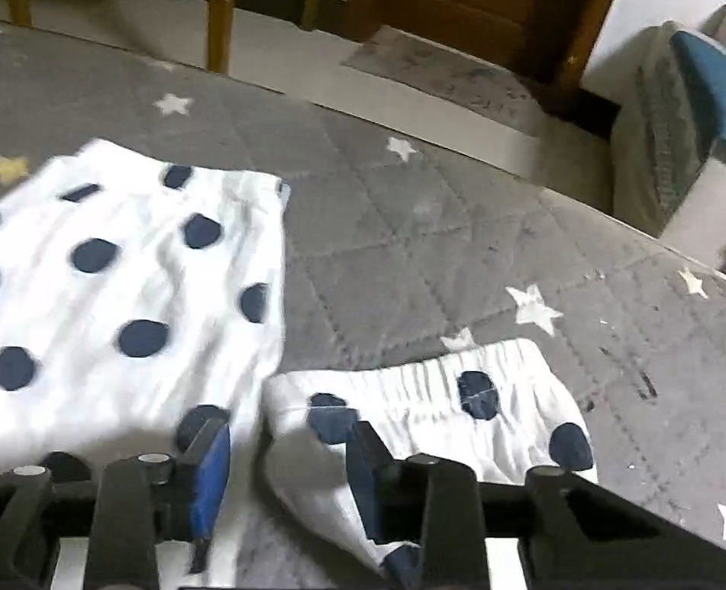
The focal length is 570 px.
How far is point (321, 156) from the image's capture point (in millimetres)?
302

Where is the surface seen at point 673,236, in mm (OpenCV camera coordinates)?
(685, -126, 1103)

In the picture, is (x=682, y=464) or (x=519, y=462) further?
(x=682, y=464)

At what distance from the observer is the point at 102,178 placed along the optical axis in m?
0.236

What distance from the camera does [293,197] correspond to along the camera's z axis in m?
0.274

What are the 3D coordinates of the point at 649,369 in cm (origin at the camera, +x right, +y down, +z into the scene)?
(14.3, 3.6, 25.3)

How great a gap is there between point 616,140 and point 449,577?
1804 mm

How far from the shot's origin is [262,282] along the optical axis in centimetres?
22.6

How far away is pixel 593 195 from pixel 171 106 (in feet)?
4.916

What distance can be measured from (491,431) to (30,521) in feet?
0.509

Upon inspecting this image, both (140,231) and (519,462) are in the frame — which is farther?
(140,231)

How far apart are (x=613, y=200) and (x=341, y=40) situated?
1.082 metres

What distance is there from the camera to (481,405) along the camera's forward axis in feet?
0.674

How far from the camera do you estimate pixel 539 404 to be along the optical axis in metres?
0.210

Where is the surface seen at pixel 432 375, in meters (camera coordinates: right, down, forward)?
(0.027, 0.031, 0.216)

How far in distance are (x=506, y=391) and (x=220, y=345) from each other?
111 mm

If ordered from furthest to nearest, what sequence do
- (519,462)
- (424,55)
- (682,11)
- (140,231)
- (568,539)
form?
(424,55) → (682,11) → (140,231) → (519,462) → (568,539)

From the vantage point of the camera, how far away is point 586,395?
234mm

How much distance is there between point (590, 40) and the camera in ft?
5.349

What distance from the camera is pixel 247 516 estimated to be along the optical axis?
0.557 ft

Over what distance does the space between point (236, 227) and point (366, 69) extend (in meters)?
1.679

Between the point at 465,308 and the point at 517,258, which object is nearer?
the point at 465,308

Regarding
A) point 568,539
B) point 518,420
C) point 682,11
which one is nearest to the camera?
point 568,539
